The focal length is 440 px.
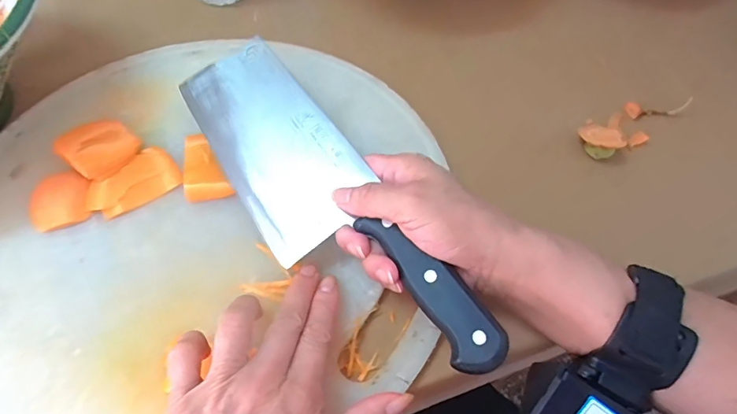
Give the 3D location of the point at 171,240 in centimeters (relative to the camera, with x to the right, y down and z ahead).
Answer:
(-13.3, 2.2, 29.6)

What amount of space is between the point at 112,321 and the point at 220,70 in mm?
198

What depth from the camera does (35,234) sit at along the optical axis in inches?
11.59

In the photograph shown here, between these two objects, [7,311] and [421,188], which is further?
[7,311]

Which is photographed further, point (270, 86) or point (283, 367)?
point (270, 86)

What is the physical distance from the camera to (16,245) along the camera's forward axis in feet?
0.95

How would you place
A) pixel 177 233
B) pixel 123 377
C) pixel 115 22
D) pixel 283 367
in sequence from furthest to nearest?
pixel 115 22 → pixel 177 233 → pixel 123 377 → pixel 283 367

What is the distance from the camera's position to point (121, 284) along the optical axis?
28.1 cm

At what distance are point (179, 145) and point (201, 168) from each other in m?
0.03

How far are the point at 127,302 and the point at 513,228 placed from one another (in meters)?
0.24

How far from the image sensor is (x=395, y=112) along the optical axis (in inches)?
14.30

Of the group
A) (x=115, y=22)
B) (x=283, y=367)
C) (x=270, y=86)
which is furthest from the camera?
(x=115, y=22)

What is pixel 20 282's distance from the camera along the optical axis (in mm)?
281

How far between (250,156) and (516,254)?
18.9 centimetres

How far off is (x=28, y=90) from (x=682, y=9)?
75.3 cm

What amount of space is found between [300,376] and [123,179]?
0.20 meters

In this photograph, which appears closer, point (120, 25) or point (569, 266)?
point (569, 266)

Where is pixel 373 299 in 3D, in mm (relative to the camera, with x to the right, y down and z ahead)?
(3, 59, 282)

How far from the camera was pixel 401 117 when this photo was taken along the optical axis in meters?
0.36

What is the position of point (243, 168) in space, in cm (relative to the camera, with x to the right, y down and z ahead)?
(-8.8, -2.7, 31.0)

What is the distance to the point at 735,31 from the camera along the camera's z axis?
0.50 m

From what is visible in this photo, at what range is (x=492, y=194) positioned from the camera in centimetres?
96.3

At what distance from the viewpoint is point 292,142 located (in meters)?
0.31
